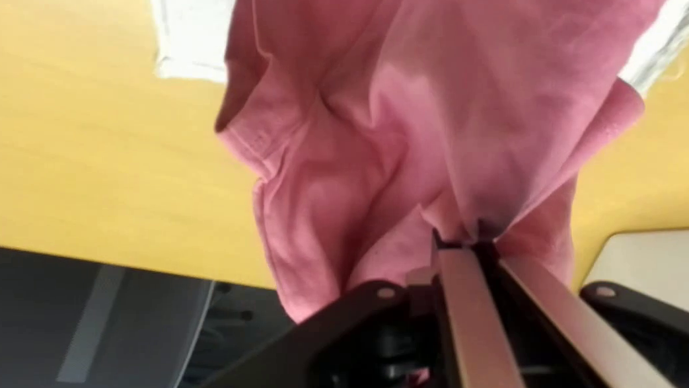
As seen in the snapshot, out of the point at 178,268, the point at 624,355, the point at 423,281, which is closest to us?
the point at 624,355

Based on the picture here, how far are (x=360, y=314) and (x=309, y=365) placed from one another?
0.065 ft

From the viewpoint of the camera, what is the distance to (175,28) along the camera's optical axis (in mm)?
392

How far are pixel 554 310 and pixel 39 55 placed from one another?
1.458 feet

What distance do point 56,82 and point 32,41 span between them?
0.037m

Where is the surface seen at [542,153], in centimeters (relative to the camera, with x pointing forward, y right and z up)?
(14.3, 6.0, 1.2)

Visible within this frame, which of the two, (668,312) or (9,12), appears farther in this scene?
(9,12)

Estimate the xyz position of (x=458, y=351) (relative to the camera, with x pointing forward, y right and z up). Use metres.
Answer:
(0.089, 0.021, -0.029)

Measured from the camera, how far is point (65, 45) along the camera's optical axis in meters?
0.402

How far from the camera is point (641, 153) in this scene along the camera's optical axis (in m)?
0.481

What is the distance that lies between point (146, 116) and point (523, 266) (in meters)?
0.409

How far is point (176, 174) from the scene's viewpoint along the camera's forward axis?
506 mm

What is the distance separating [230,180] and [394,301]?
1.372ft

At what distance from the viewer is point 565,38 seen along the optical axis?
5.82 inches

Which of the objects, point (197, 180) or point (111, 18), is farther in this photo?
point (197, 180)

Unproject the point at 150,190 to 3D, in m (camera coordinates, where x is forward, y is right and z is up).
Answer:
(0.526, -0.204, 0.004)

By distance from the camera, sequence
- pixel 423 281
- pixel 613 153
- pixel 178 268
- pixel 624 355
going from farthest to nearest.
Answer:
pixel 178 268 → pixel 613 153 → pixel 423 281 → pixel 624 355

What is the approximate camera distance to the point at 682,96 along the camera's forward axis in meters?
0.421

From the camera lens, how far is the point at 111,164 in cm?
49.7

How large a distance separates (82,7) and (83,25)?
0.016 meters

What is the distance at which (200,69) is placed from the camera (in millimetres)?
417

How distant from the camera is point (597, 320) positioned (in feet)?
0.322
